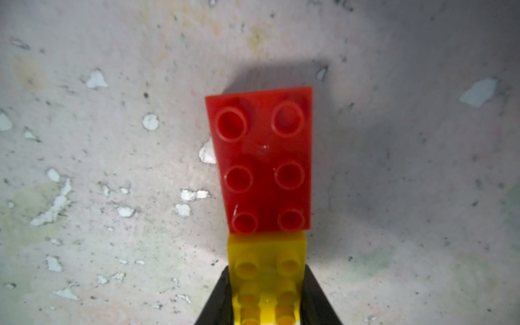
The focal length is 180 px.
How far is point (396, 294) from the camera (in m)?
0.107
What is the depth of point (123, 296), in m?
0.116
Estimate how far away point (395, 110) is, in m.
0.072
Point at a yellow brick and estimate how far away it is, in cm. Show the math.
Position in the image: (265, 270)
Endpoints: (230, 279), (303, 277)
Size in the image = √((303 - 230)² + (279 - 277)²) = 73 px
Physical size ≈ 3.1 cm
Distance = focal length · physical size / size in the image = 180 · 3.1 / 73 = 7.6 cm
